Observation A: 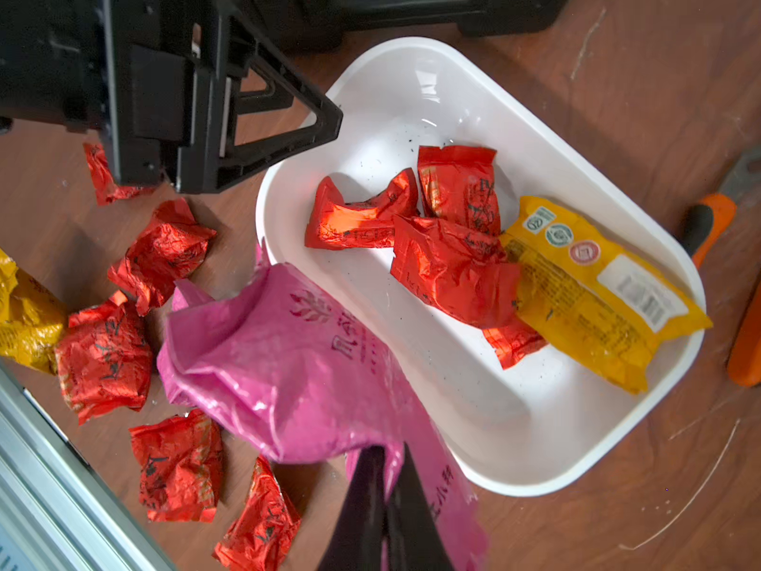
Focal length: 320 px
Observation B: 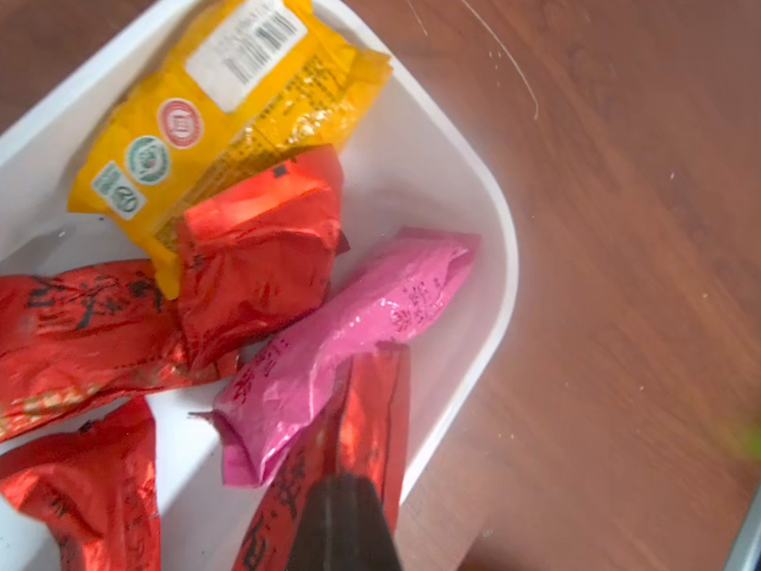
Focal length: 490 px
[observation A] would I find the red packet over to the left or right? Left
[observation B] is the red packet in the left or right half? Left
